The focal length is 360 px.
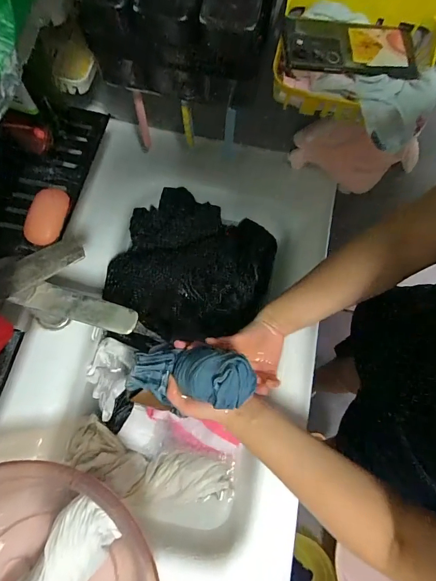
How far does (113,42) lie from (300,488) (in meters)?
0.564

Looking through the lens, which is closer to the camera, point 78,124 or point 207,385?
point 207,385

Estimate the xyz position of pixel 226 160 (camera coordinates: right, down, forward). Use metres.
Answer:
(0.016, -0.254, 0.702)

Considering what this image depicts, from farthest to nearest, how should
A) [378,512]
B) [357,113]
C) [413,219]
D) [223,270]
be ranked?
[223,270]
[357,113]
[413,219]
[378,512]

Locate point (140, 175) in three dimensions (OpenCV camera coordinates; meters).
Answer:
(-0.151, -0.224, 0.695)

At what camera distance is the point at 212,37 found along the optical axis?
394 mm

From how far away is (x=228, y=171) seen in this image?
706 mm

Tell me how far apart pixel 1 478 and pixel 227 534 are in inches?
12.82

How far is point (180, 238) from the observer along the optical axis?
2.193 feet

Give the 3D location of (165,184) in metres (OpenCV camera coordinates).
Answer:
(-0.103, -0.207, 0.702)

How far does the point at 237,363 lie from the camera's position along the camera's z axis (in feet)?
1.319

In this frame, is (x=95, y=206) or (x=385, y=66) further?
(x=95, y=206)

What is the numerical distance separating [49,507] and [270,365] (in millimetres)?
375

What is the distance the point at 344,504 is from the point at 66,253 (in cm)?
42.4

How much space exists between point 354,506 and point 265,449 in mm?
111

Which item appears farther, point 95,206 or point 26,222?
point 95,206

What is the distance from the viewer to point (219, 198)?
71.2cm

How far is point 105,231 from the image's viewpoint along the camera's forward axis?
0.670 meters

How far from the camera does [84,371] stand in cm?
61.3

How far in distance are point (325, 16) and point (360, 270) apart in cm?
32.1

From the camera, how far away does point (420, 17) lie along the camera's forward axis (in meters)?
0.439

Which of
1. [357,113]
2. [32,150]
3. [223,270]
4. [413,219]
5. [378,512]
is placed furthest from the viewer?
[223,270]

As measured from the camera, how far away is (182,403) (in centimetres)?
46.6
